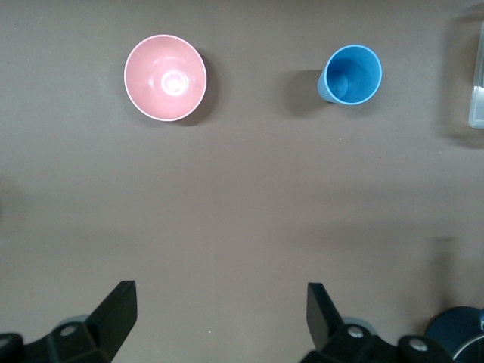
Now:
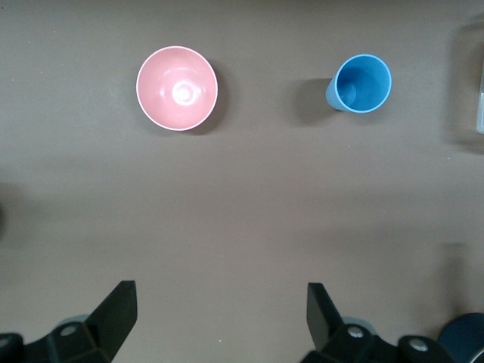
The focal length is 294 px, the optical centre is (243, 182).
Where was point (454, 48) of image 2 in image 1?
[448, 40]
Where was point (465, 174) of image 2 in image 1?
[456, 168]
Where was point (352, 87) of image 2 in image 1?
[344, 78]
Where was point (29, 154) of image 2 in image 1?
[16, 144]
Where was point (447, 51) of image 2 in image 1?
[440, 43]
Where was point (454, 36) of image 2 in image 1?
[448, 28]
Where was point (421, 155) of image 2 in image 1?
[413, 148]
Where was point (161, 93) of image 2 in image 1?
[150, 83]
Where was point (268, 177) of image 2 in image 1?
[258, 169]
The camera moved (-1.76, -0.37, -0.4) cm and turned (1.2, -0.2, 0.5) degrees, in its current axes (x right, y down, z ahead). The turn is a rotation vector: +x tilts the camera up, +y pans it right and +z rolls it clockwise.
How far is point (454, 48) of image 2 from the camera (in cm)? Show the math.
Same point in image 1: (448, 40)
Lens distortion: small
Without the rotation = (448, 40) rotated by (-1.2, 0.2, -0.5) degrees = (446, 45)
Disparity in x = 446 - 454 = -8 px, too small to triangulate
Depth: about 51.3 cm
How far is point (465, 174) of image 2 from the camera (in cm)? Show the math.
Same point in image 1: (456, 168)
Lens distortion: small
Without the rotation = (456, 168) rotated by (-1.2, 0.2, -0.5) degrees = (457, 172)
Disparity in x = 457 - 465 = -8 px, too small to triangulate
Depth: about 54.7 cm
